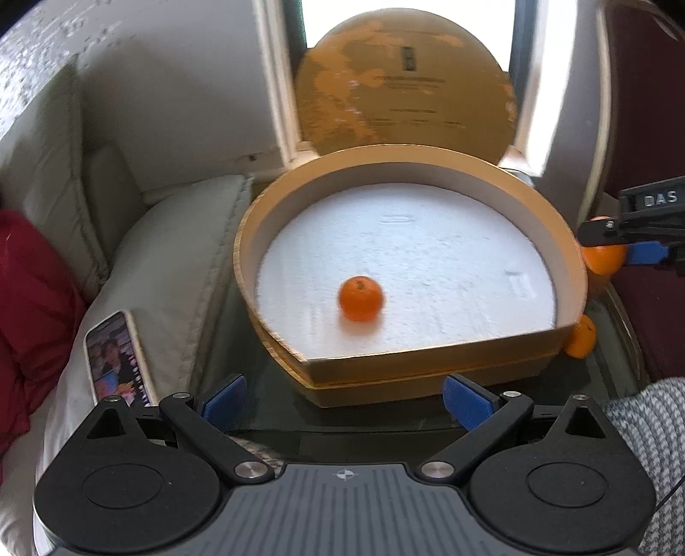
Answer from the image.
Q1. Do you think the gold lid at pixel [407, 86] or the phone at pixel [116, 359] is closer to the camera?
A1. the phone

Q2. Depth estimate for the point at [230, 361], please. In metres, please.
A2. approximately 0.361 m

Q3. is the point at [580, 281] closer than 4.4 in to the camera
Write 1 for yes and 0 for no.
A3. 0

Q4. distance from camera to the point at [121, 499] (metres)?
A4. approximately 0.041 m

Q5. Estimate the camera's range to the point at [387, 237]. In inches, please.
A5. approximately 15.2 in

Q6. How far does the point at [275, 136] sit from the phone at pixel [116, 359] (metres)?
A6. approximately 0.441 m

